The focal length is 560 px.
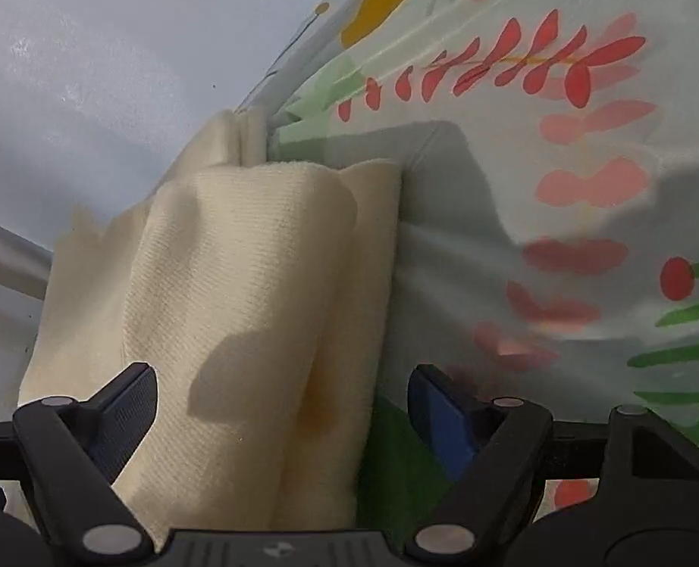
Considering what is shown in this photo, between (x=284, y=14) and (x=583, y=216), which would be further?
(x=284, y=14)

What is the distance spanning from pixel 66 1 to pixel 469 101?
276 millimetres

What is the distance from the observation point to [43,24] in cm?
30.0

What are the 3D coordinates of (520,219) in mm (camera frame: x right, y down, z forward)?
(47, -17, 150)

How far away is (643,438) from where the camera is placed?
0.083 metres

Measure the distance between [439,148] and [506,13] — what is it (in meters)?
0.052

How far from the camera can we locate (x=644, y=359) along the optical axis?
0.111m

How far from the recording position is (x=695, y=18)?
4.42 inches

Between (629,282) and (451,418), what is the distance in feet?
0.175

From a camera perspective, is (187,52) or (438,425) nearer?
(438,425)

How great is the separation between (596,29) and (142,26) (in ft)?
0.964

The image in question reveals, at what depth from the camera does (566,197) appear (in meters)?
0.138

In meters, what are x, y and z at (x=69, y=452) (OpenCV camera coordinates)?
(-0.040, 0.026, 0.073)

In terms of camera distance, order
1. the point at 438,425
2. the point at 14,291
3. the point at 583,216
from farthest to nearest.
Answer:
the point at 14,291 > the point at 583,216 > the point at 438,425

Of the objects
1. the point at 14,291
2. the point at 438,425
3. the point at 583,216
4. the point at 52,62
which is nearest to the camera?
the point at 438,425

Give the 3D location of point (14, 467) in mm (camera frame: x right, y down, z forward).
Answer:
(-52, 31, 76)

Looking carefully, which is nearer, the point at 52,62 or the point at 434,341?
the point at 434,341

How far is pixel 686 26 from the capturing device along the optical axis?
0.114 metres

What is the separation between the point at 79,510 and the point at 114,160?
0.390m

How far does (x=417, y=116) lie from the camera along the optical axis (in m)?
0.189

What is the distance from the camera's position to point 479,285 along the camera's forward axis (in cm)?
15.6

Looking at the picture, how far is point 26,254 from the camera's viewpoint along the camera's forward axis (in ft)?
1.445

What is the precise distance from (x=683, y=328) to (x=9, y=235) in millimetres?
481
